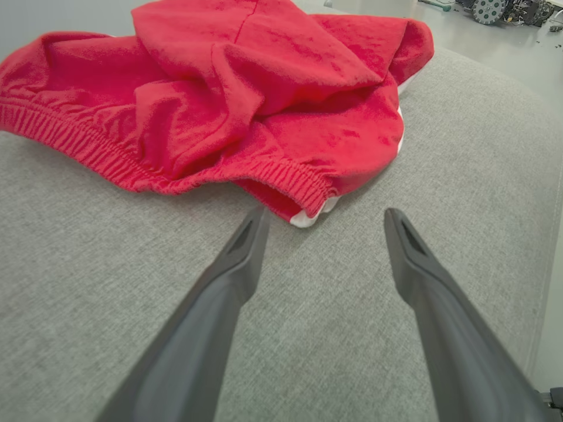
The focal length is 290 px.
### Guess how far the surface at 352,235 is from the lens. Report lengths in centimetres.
I'd say 15.8 centimetres.

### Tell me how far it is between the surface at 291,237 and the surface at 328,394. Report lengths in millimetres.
Approximately 72 millimetres.

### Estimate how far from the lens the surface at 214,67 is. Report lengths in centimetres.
15.5 centimetres.

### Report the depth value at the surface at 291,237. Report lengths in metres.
It's about 0.152 metres away.

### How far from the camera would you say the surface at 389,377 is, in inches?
It's roughly 4.7 inches from the lens.

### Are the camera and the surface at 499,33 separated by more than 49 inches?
yes

